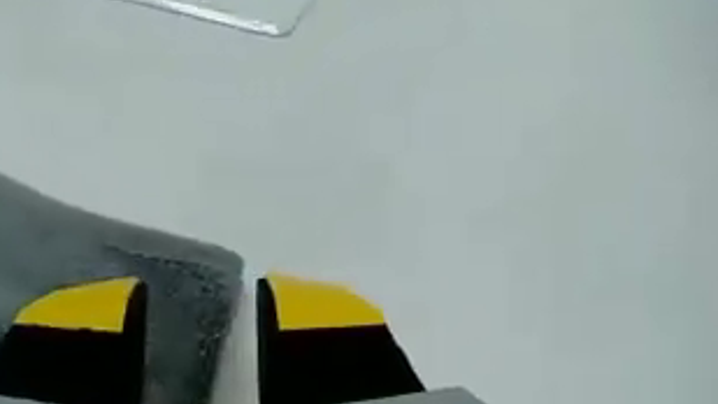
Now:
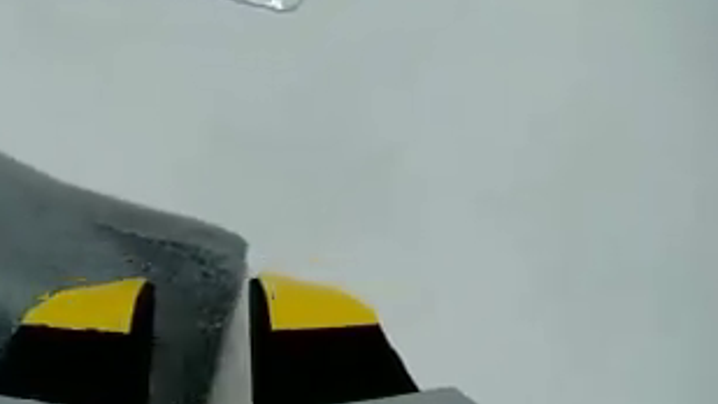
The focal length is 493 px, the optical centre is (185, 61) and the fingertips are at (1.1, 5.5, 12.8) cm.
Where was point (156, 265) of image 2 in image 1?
[159, 283]
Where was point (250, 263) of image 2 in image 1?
[246, 280]
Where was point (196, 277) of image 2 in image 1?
[195, 292]
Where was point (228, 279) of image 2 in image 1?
[226, 294]
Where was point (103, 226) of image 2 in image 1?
[110, 248]
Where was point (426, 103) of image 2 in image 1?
[414, 123]
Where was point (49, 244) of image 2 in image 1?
[60, 266]
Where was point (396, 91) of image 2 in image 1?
[385, 112]
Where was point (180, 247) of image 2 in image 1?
[181, 265]
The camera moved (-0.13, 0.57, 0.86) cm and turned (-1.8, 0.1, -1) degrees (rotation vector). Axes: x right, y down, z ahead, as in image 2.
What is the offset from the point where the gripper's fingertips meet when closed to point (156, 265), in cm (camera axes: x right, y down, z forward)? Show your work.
Match in image 1: (159, 283)
Lens distortion: too large to triangulate
Estimated depth: about 13.8 cm
Right of the camera: about -0.9 cm
Down from the camera: about 6.1 cm
Offset = (right, down, depth) - fingertips = (-0.9, 6.1, 13.8) - (1.1, 5.5, 12.8) = (-2.0, 0.6, 1.0) cm
If I closed now, would that point be between the fingertips? maybe
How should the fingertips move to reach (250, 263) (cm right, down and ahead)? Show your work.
Match in image 1: (246, 280)
Lens distortion: too large to triangulate
Estimated depth: about 14.9 cm
Right of the camera: about 2.1 cm
Down from the camera: about 6.6 cm
Offset = (right, down, depth) - fingertips = (2.1, 6.6, 14.9) - (1.1, 5.5, 12.8) = (1.0, 1.1, 2.1) cm
If I closed now, would that point be between the fingertips? no
